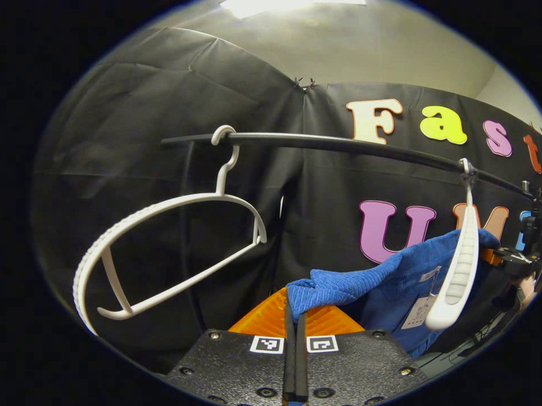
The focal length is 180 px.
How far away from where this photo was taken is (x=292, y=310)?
0.318 feet

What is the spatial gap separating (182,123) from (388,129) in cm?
79.8

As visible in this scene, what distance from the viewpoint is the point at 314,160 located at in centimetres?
83.4

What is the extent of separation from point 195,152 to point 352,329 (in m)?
0.250

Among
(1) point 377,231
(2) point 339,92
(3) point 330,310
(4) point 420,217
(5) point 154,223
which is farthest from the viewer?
(2) point 339,92

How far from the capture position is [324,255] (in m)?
0.744

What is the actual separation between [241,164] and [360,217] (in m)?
0.523

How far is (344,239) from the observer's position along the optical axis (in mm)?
701

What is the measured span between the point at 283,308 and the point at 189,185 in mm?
182

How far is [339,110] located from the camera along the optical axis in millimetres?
773

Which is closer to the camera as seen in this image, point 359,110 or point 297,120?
point 359,110

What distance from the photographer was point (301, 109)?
35.63 inches

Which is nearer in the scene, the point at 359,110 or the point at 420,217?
the point at 420,217

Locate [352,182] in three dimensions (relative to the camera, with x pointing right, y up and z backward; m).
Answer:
(0.343, 0.099, -0.710)

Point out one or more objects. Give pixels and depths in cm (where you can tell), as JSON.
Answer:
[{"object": "black rail", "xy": [329, 142], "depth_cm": 17.7}, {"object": "blue knit garment", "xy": [403, 276]}, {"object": "empty white hanger", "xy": [81, 279]}]

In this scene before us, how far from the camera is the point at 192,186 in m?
0.206

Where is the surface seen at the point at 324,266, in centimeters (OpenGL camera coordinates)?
(23.3, -32.6, -73.8)

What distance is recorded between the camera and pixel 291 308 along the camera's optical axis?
0.327ft
